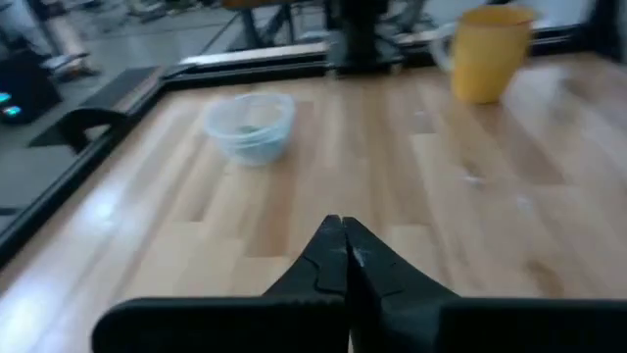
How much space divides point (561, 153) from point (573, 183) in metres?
0.05

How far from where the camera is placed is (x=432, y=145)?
1.200 ft

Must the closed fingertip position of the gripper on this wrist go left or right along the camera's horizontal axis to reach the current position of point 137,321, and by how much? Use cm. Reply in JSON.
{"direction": "left", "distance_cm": 3.0}

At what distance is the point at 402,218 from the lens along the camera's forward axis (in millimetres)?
290

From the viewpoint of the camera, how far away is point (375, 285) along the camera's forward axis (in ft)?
0.22

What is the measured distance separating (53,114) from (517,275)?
3654 millimetres

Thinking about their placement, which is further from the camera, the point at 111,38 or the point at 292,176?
the point at 111,38

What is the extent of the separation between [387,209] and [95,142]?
417 mm

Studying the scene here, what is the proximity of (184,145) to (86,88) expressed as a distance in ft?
11.63

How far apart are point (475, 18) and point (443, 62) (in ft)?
0.26

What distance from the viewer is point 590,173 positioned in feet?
0.98

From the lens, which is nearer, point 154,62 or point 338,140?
point 338,140

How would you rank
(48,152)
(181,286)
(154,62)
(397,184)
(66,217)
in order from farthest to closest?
1. (154,62)
2. (48,152)
3. (66,217)
4. (397,184)
5. (181,286)

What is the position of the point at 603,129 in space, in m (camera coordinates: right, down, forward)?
(0.318, -0.055, 0.346)

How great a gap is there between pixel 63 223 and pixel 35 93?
3.42m

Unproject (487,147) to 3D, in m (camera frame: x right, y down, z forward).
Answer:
(0.190, -0.036, 0.350)

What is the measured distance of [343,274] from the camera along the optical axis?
0.223ft

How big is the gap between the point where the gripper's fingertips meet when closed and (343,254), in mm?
32

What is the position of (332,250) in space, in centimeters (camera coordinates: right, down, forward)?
(0.4, 1.8, 7.9)

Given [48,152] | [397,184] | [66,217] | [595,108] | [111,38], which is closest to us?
[397,184]

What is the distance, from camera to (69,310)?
0.26 m

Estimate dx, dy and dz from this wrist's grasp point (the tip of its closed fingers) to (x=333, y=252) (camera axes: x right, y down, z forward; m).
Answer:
(-0.006, -0.001, -0.031)

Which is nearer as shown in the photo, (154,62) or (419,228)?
(419,228)

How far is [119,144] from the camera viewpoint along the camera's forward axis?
1.505ft

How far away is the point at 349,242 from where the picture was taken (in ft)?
0.28

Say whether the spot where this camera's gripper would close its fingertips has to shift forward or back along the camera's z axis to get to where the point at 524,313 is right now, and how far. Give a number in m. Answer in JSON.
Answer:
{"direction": "back", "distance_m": 0.074}

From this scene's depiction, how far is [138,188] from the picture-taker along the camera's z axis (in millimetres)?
373
